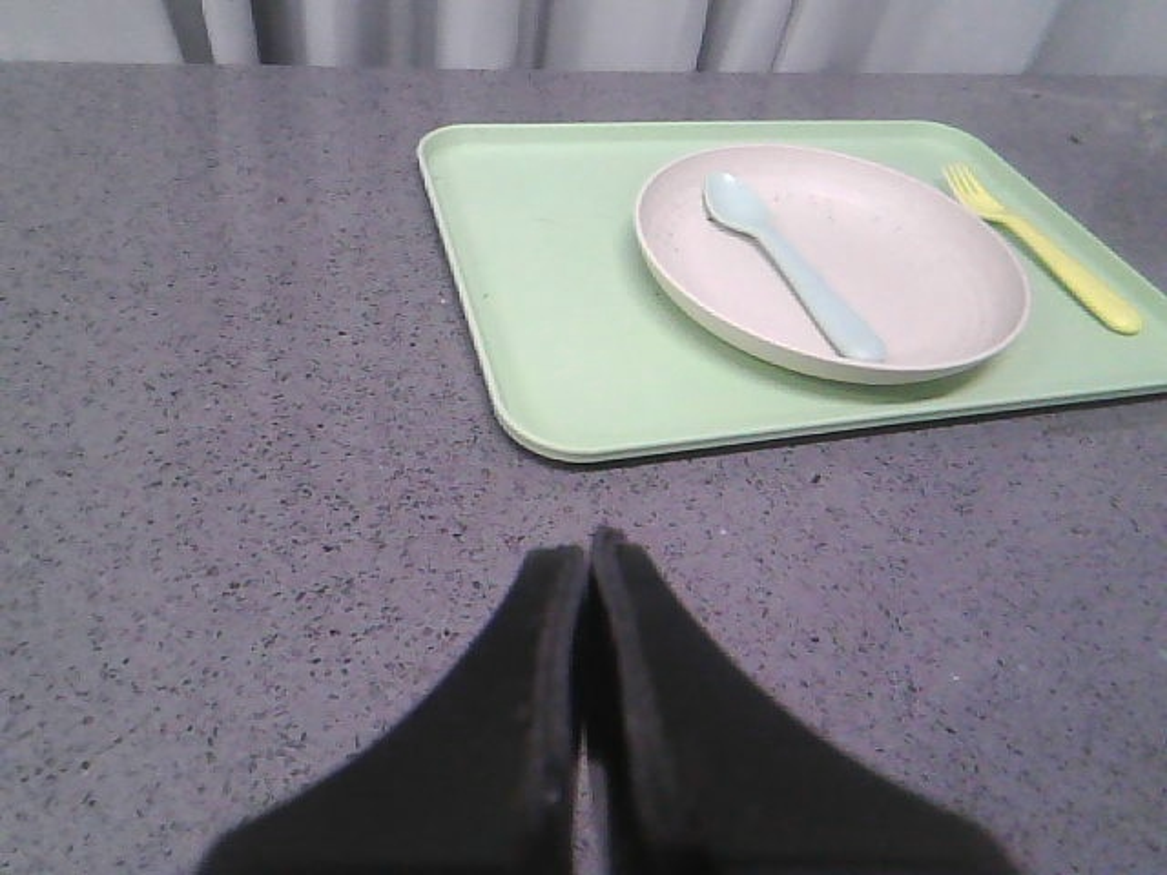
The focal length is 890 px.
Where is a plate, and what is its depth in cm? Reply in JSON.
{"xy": [925, 272], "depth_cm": 48.3}
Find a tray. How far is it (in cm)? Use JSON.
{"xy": [597, 372], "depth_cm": 39.8}
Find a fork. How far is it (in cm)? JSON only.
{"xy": [1096, 296], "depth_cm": 48.8}
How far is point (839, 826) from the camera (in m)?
0.061
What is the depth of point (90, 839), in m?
0.237
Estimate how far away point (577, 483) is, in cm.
35.1
